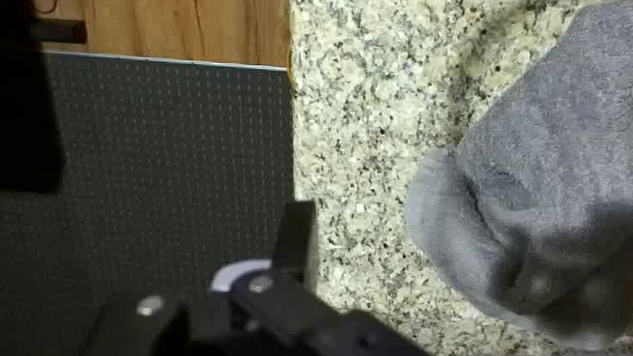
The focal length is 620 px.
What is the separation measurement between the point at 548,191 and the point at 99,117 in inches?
58.81

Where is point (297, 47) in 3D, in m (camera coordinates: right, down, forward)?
(-0.016, -0.113, 0.542)

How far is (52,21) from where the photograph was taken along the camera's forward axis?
1.578 meters

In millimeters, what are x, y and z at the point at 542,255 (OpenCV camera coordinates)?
(138, 47, 369)

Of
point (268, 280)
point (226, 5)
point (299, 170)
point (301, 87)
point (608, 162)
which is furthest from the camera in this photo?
point (226, 5)

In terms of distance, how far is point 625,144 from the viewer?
365 mm

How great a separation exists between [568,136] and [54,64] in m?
1.520

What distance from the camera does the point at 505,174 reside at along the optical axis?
406 millimetres

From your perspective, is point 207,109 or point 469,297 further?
point 207,109

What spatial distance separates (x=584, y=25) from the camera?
39.2 cm

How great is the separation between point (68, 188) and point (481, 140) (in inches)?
62.80

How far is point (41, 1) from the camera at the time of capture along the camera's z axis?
156.3 centimetres

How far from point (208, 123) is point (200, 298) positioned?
4.989 feet

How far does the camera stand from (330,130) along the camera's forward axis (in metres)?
0.570

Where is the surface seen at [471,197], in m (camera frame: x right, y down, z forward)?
(0.121, 0.016, 0.475)

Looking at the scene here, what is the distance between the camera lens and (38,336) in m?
2.097

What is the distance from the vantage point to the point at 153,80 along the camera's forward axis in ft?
5.230

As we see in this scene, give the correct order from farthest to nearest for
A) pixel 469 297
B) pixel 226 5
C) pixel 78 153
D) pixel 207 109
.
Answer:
pixel 78 153, pixel 207 109, pixel 226 5, pixel 469 297

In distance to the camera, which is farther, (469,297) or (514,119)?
(469,297)

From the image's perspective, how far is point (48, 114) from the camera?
170.5 cm

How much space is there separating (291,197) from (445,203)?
1204 millimetres

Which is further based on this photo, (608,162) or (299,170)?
(299,170)

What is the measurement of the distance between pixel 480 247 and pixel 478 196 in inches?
1.99
